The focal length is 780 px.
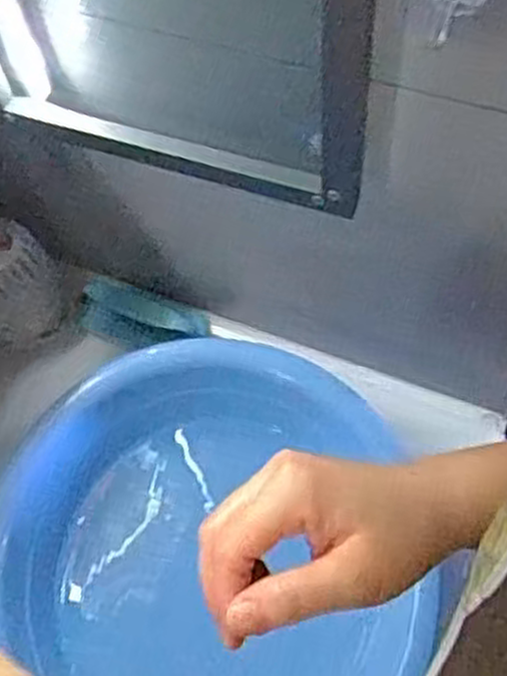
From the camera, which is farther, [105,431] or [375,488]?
[105,431]

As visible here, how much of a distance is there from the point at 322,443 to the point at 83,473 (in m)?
0.201

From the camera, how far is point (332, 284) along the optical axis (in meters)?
0.635

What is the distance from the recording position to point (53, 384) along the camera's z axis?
756 millimetres

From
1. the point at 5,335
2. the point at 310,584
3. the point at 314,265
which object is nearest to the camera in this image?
the point at 310,584

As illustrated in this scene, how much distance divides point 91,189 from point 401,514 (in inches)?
14.29

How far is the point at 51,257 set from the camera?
0.684 meters

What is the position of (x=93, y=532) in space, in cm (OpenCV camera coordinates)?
(-13.0, 15.3, 66.7)

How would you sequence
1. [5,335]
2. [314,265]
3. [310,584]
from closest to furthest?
1. [310,584]
2. [314,265]
3. [5,335]

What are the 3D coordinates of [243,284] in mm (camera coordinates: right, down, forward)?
(-9, -47, 680)

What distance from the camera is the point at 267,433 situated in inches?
27.01

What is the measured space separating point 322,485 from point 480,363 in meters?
0.322

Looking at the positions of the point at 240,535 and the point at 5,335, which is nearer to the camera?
the point at 240,535

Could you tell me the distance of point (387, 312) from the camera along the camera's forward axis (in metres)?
0.644

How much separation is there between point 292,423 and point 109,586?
193mm

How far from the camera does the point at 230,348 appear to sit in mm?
642

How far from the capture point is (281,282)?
660 millimetres

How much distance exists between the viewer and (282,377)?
2.130 ft

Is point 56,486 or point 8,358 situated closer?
point 56,486

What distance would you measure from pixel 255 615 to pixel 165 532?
332mm

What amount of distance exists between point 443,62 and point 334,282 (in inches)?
11.14

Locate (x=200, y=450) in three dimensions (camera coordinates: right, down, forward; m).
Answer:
(-0.045, 0.093, 0.693)

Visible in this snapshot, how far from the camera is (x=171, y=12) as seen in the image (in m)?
0.407
